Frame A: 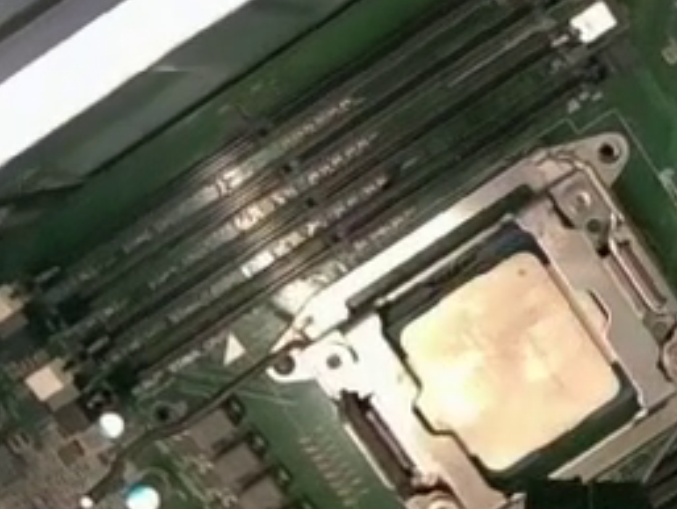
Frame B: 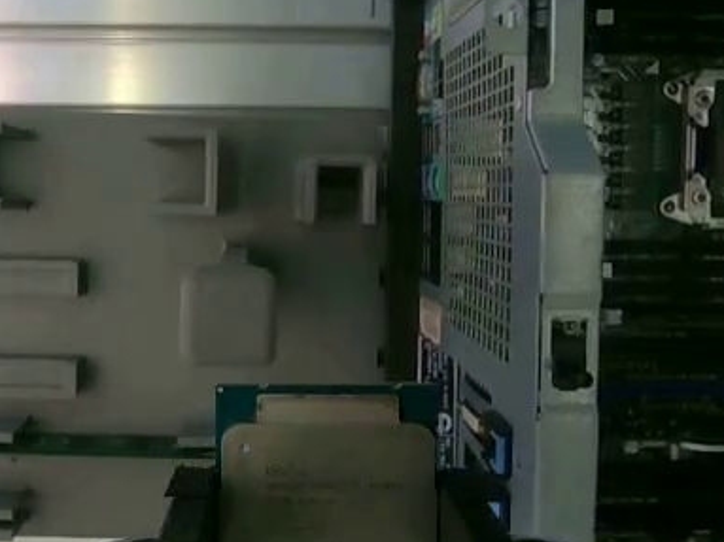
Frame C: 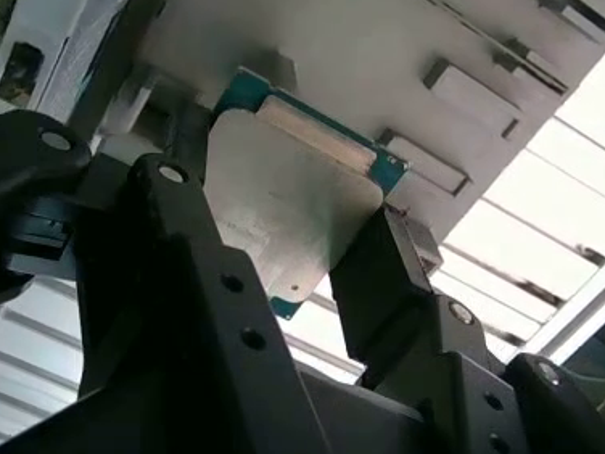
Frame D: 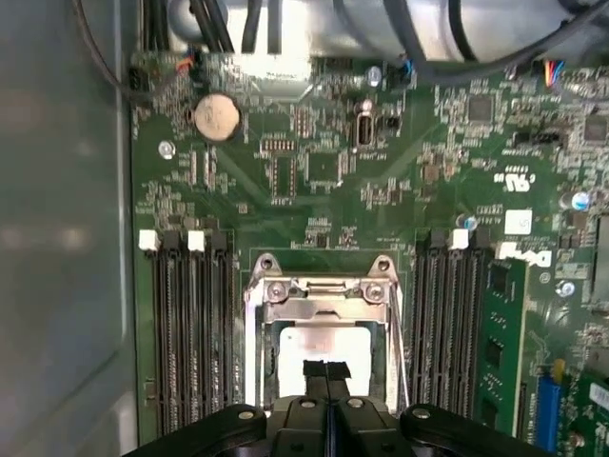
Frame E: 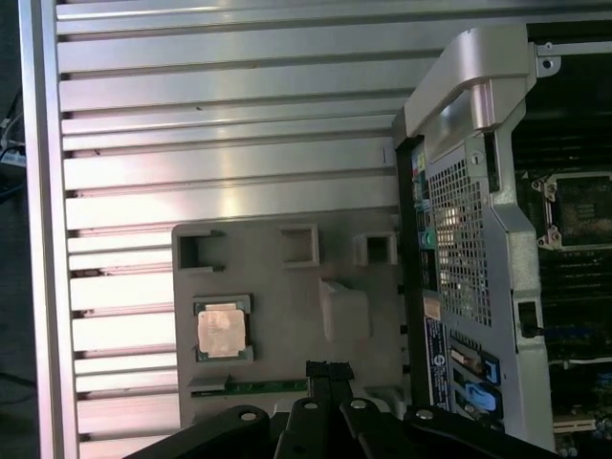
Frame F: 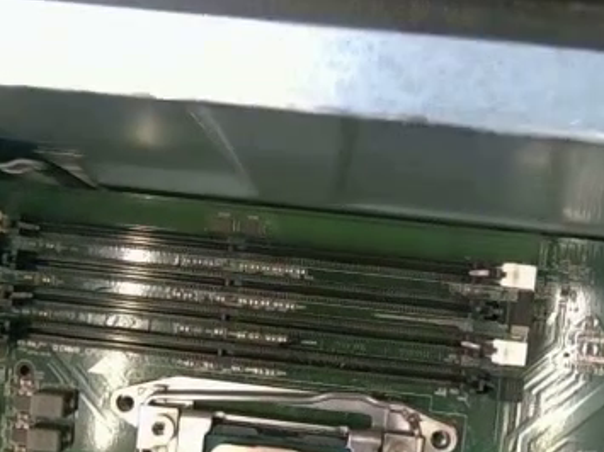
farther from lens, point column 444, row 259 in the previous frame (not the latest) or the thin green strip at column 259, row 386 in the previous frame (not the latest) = thin green strip at column 259, row 386 in the previous frame (not the latest)
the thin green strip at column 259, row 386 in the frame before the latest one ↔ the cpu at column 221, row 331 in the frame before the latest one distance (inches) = 2.5
